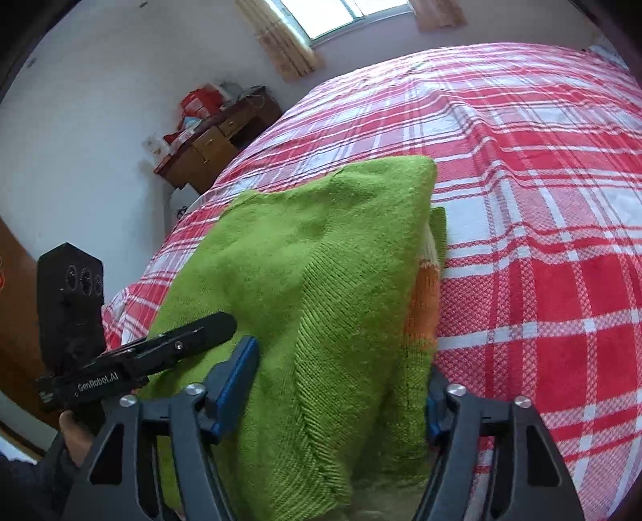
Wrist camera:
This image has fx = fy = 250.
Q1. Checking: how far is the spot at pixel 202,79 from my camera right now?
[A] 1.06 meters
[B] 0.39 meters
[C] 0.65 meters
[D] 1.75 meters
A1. [D] 1.75 meters

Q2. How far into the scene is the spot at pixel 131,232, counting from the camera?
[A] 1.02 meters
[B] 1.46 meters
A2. [B] 1.46 meters

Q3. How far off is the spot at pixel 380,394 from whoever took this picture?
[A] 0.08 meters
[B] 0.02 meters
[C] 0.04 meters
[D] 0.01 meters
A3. [A] 0.08 meters

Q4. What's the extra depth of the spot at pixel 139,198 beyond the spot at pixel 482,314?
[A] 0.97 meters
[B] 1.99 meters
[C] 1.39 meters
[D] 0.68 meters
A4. [C] 1.39 meters

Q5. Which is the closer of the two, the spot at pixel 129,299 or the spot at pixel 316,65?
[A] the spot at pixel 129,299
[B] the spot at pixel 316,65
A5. [A] the spot at pixel 129,299

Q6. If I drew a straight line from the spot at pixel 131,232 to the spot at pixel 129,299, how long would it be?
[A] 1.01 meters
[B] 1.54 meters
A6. [B] 1.54 meters

